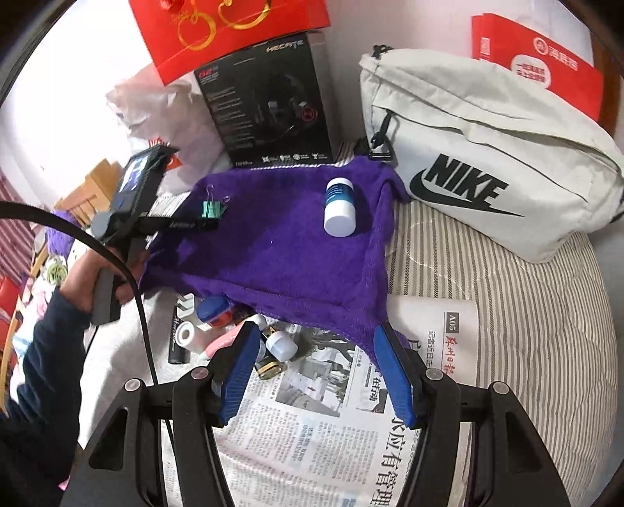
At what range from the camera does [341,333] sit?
0.688 ft

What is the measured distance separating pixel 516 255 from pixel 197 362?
0.397 m

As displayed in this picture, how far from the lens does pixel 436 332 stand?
192 millimetres

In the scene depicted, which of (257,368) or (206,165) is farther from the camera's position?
(206,165)

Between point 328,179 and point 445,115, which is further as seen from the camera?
point 328,179

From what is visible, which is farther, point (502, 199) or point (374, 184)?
point (374, 184)

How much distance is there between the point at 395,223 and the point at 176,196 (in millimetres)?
460

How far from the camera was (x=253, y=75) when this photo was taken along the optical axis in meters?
0.273

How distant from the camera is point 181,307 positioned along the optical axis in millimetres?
242

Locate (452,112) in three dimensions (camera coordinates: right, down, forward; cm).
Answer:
(15.1, -17.0, 19.5)

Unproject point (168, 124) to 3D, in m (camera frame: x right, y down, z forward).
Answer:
(-0.254, -0.241, 0.300)

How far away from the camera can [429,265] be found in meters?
0.242

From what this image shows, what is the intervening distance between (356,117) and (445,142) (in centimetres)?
24.6

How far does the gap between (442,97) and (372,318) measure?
251 mm

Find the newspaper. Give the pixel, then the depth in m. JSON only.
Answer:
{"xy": [312, 436], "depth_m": 0.166}

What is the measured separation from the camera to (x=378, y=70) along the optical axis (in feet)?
0.647

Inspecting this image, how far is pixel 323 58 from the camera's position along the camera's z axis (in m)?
0.273

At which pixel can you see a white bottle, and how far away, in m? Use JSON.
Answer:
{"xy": [339, 207], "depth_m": 0.262}

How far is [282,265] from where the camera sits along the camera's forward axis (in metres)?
0.276
